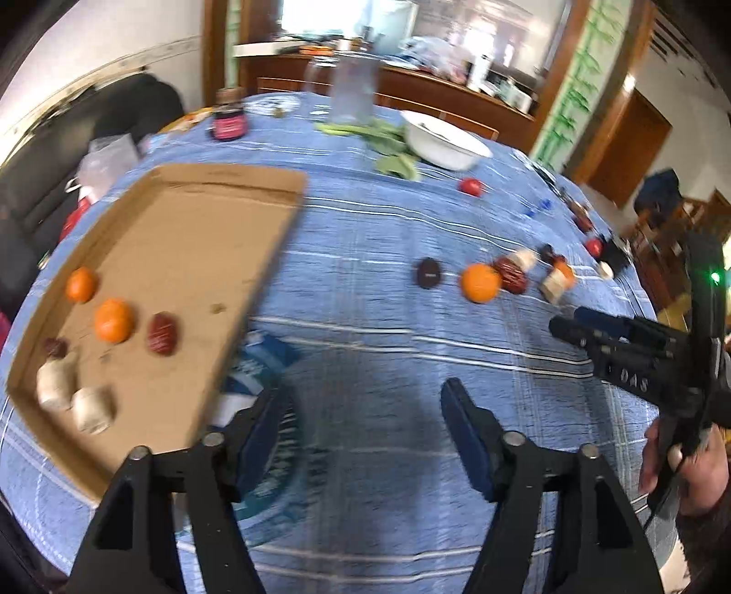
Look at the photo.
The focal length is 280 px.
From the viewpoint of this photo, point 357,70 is 321 millimetres away.
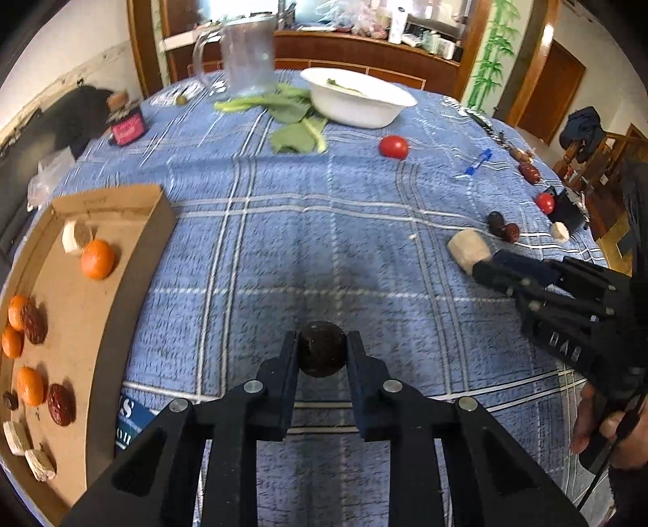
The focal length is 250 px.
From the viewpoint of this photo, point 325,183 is 212 millimetres away.
